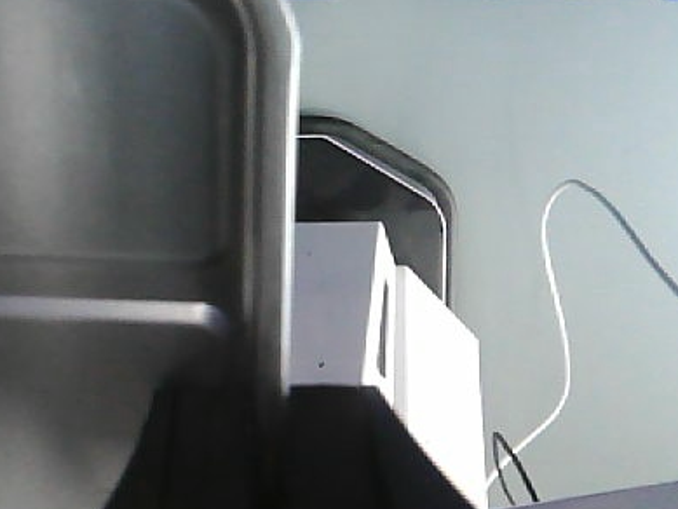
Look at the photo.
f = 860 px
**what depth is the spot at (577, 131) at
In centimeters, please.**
96.8 centimeters

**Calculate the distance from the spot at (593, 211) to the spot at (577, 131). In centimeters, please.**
9.2 centimeters

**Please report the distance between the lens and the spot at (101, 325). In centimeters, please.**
12.3 centimeters

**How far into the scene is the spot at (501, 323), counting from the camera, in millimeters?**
1078 millimeters

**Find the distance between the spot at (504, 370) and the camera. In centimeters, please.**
114.1 centimeters

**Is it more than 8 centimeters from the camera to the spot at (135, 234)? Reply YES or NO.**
YES

